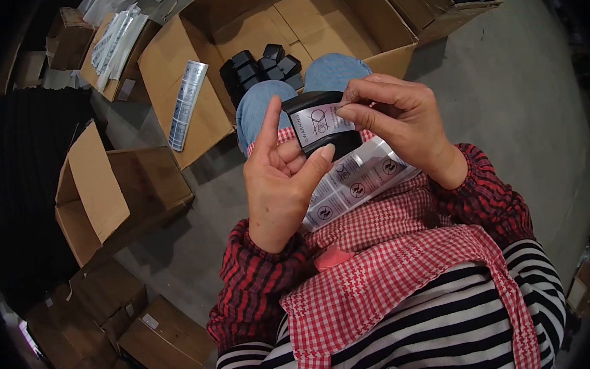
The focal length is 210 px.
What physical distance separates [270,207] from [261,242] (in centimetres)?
3.9

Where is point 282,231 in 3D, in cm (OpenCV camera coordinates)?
(-1.2, 4.2, 18.7)

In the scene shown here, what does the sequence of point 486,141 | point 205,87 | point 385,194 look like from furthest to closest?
1. point 486,141
2. point 205,87
3. point 385,194

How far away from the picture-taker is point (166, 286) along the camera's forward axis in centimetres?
103.9

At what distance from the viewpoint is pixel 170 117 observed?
55.5 centimetres

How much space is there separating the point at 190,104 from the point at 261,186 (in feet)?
1.637

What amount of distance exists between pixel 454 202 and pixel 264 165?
0.230m

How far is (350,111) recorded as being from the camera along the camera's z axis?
182mm

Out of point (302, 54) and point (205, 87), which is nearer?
point (205, 87)

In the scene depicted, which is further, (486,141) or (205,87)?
(486,141)

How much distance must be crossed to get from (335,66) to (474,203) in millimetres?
295

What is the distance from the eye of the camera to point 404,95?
148 millimetres

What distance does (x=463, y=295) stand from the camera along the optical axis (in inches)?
4.82

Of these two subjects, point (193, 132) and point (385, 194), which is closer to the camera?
point (385, 194)

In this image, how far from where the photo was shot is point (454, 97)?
640 mm

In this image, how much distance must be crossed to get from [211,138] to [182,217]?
543 millimetres

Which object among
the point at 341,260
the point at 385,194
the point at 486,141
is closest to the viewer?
the point at 341,260

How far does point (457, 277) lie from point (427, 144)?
138 mm

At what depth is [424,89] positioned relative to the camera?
0.141 metres

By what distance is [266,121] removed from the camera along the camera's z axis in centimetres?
19.8

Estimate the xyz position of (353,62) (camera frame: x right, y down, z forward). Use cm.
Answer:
(10.2, -21.6, 31.8)

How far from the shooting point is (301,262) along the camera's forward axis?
209mm

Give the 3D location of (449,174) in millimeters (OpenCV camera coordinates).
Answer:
(159, -12, 173)
